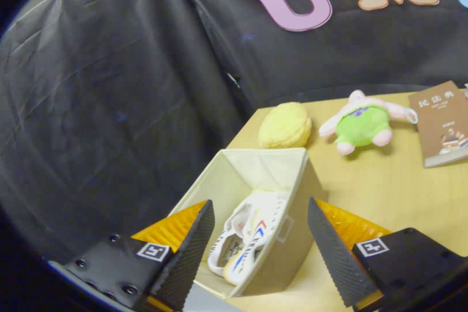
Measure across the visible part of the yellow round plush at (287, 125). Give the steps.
Actual size ≈ 14.5 cm
Opposite edges: (261, 125), (311, 125)
Apparent size = 311 - 261 = 50 px
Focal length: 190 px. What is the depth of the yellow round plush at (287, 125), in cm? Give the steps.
Depth = focal length · actual size / apparent size = 190 · 14.5 / 50 = 55.1 cm
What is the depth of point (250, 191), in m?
0.44
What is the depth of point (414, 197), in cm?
25.8
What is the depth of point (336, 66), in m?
0.72
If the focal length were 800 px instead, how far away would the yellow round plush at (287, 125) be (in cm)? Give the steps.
Depth = focal length · actual size / apparent size = 800 · 14.5 / 50 = 232.0 cm
